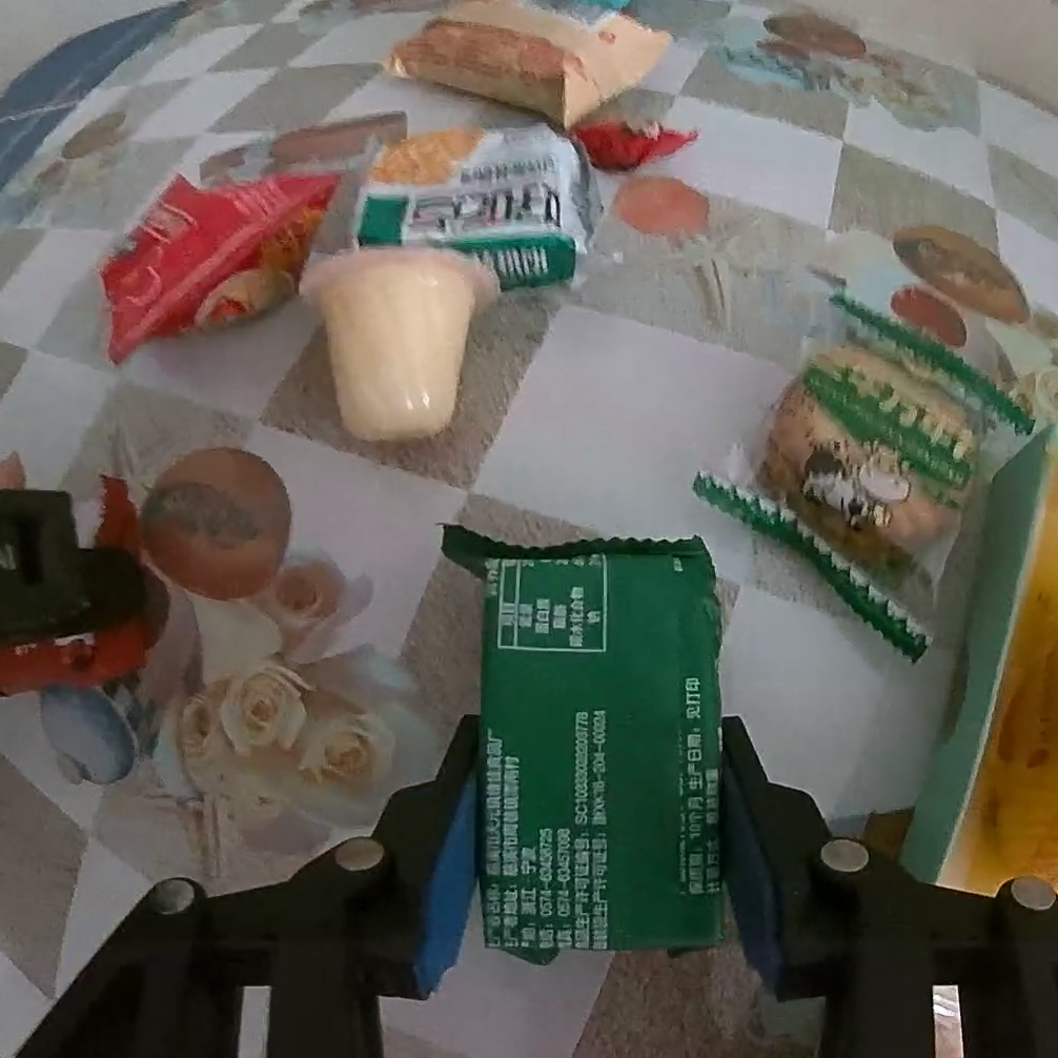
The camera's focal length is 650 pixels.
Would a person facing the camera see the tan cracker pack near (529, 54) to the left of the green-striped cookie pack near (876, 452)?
no
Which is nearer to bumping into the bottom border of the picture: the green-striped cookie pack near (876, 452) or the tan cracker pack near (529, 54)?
the green-striped cookie pack
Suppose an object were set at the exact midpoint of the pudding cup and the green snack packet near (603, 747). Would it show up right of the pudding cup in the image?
yes
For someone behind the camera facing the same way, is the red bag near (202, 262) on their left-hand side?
yes
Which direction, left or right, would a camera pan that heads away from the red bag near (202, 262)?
right
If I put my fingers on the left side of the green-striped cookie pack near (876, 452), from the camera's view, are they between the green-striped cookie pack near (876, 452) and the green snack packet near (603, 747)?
yes
